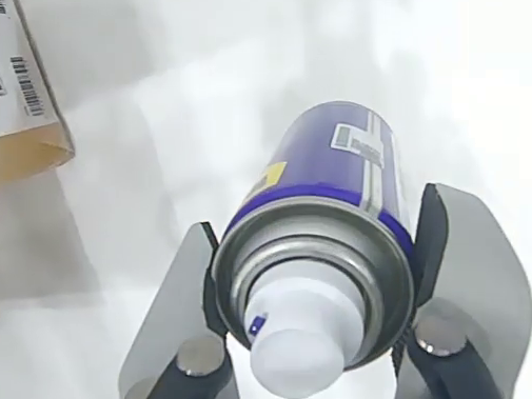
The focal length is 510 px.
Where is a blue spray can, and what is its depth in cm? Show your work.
Location: (315, 252)
Opposite edges: (213, 268), (410, 233)
Apparent span = √((410 − 213)² + (268 − 233)²) = 200 px
Real span ≈ 4.1 cm
Distance from the camera = focal length × real span ÷ apparent span = 510 × 4.1 ÷ 200 = 10.5 cm
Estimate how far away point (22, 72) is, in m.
0.278
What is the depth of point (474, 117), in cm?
25.1
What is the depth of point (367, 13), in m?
0.243
